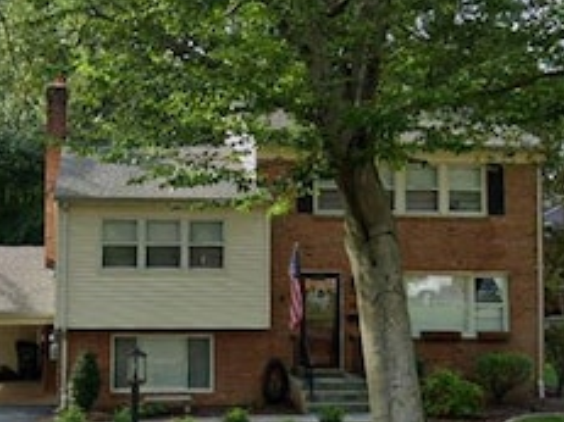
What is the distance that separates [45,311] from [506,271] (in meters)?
10.3

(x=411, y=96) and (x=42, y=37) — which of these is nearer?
(x=411, y=96)

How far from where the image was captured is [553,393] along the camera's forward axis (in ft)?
66.4

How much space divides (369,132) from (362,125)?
1.79 feet

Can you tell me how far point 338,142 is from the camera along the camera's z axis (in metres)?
9.14

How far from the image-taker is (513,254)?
2016 cm

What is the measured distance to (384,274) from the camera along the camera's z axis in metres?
9.56

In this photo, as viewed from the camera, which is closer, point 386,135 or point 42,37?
point 386,135

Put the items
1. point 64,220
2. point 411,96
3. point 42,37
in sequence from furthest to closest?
point 64,220 → point 42,37 → point 411,96

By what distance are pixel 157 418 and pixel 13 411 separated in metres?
3.57

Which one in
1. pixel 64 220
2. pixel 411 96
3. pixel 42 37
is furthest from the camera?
pixel 64 220

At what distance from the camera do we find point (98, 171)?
19872 mm

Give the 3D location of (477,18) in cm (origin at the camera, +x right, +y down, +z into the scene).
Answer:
(193, -189, 979)

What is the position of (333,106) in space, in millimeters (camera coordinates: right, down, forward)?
(460, -934, 8835)

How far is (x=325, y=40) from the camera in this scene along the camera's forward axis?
28.6 feet

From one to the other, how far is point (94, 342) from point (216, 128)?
984cm

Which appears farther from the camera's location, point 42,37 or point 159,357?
point 159,357

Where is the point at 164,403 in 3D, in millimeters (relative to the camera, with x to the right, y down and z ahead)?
(-2302, 3787, 18712)

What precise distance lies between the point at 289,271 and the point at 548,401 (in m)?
5.89

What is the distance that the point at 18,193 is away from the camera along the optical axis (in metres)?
37.8

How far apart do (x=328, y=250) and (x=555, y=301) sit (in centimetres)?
1973

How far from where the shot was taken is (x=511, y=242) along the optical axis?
20.2 m

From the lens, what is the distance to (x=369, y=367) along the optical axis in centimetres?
956
